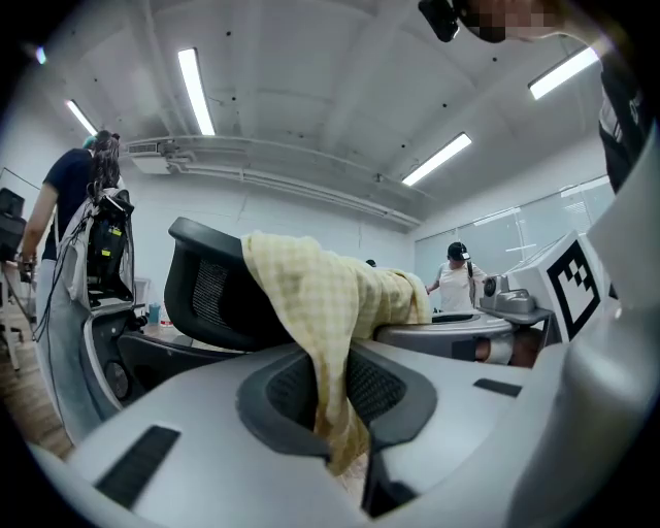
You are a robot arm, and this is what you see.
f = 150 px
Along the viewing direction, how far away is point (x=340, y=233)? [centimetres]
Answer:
307.0 cm
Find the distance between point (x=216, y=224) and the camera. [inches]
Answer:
92.9 in
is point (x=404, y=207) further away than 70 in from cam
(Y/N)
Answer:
Y
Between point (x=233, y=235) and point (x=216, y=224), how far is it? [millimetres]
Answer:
410 mm
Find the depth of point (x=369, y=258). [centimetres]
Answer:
319.7 cm
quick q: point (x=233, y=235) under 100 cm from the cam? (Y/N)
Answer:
N
